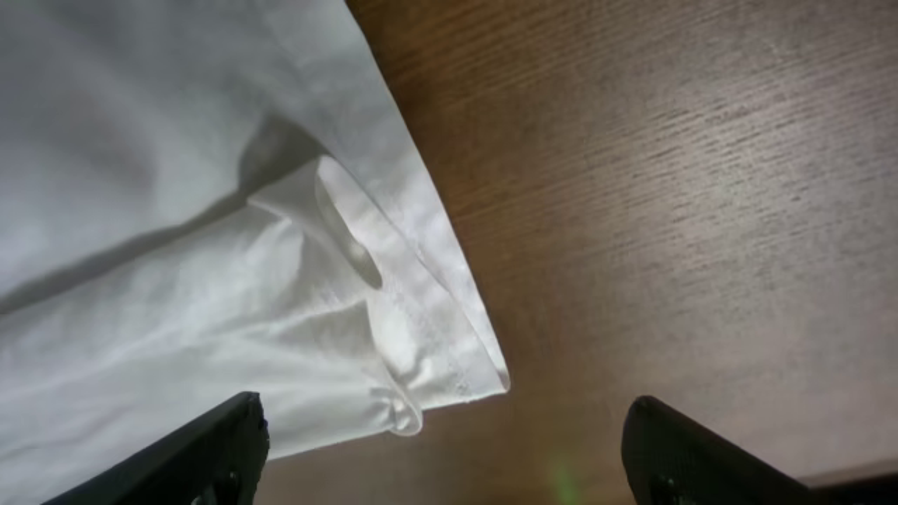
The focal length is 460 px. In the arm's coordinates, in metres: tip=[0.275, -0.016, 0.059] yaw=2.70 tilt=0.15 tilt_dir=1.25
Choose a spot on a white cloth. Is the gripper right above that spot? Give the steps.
White cloth: at (188, 296)
Going straight down, the gripper lands at: (442, 240)
Offset right in the picture ≈ -0.093 m
Offset up in the picture ≈ -0.025 m
Picture right, in the arm's axes = (cos(yaw), sin(yaw)) = (cos(2.70), sin(2.70)) = (-0.904, 0.427)
Picture up, in the arm's axes = (-sin(yaw), cos(yaw)) = (-0.427, -0.904)
Move = offset right × picture right + offset up × picture up = -0.093 × (-0.904, 0.427) + (-0.025) × (-0.427, -0.904) = (0.095, -0.017) m
Goal = tip + move = (0.275, -0.016) + (0.095, -0.017) = (0.370, -0.033) m
Length of the move = √(0.095² + (-0.017)²) = 0.097 m
Lined up (within 0.02 m)? 0.097 ≥ 0.02, so no
